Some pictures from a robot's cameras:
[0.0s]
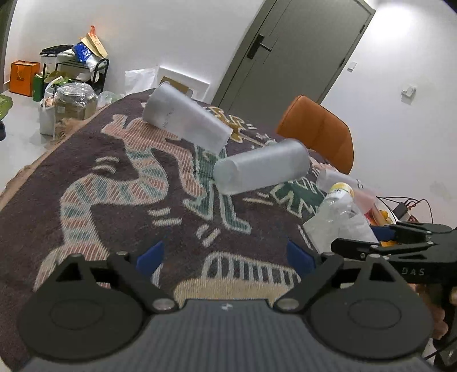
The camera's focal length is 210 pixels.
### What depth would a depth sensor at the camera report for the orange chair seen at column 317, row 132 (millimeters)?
918 mm

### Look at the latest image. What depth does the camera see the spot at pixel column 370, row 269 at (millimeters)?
72 mm

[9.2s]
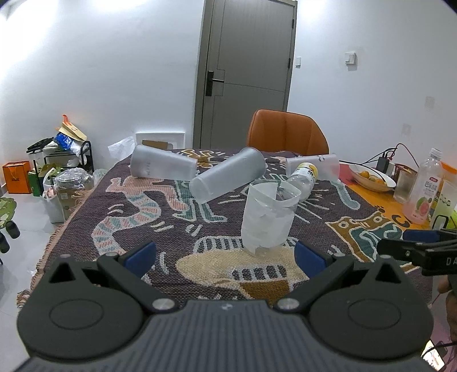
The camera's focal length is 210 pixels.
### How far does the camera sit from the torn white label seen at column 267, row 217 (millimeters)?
259 mm

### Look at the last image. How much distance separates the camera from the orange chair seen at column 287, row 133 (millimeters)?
1060 mm

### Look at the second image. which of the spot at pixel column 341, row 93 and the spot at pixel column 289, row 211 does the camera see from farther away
the spot at pixel column 341, row 93

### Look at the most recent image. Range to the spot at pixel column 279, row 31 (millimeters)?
1562 mm

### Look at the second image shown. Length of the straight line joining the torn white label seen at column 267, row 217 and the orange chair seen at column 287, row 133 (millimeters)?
910 mm

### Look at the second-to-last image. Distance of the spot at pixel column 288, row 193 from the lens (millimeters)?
391 mm

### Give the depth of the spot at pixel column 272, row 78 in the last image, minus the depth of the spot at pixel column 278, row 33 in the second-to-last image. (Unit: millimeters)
461 mm

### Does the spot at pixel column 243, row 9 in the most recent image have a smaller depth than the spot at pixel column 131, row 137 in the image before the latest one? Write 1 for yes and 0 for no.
0

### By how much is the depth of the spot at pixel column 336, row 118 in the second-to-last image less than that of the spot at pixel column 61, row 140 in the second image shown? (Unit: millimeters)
485 mm

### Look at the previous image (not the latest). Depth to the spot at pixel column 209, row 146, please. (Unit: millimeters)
365 mm

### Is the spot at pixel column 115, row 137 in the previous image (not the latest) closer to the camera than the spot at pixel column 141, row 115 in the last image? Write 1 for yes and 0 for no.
1

